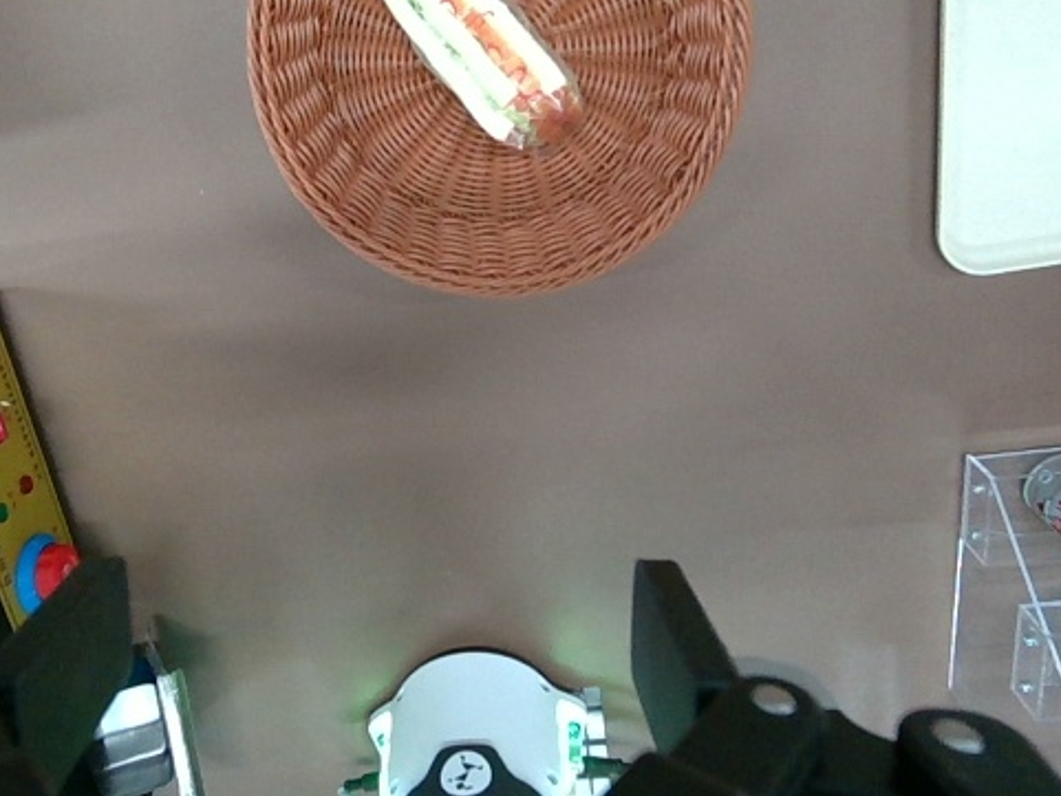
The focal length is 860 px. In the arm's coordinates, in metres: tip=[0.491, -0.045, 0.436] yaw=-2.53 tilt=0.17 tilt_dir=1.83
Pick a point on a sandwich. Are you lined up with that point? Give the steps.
Sandwich: pixel (477, 36)
Spot straight below the gripper: (466, 169)
Offset right in the image ≈ 0.009 m
Offset up in the image ≈ 0.086 m
Image right, in the arm's axes = (cos(yaw), sin(yaw)) = (cos(-2.53), sin(-2.53)) = (-0.819, -0.574)
Image up, in the arm's axes = (-sin(yaw), cos(yaw)) = (0.574, -0.819)
Move = offset right × image right + offset up × image up = 0.009 × (-0.819, -0.574) + 0.086 × (0.574, -0.819) = (0.042, -0.076) m
New position = tip + move = (0.491, -0.045) + (0.042, -0.076) = (0.533, -0.121) m
Distance to move = √(0.042² + (-0.076)²) = 0.087 m
Lined up (within 0.02 m)? 0.087 ≥ 0.02, so no
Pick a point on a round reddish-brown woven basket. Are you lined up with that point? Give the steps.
Round reddish-brown woven basket: pixel (338, 177)
Spot straight below the gripper: (466, 169)
Offset right in the image ≈ -0.082 m
Offset up in the image ≈ -0.001 m
Image right, in the arm's axes = (cos(yaw), sin(yaw)) = (cos(-2.53), sin(-2.53)) = (-0.819, -0.574)
Image up, in the arm's axes = (-sin(yaw), cos(yaw)) = (0.574, -0.819)
Move = offset right × image right + offset up × image up = -0.082 × (-0.819, -0.574) + (-0.001) × (0.574, -0.819) = (0.067, 0.048) m
New position = tip + move = (0.491, -0.045) + (0.067, 0.048) = (0.558, 0.003) m
Distance to move = √(0.067² + 0.048²) = 0.082 m
Lined up (within 0.02 m)? 0.082 ≥ 0.02, so no
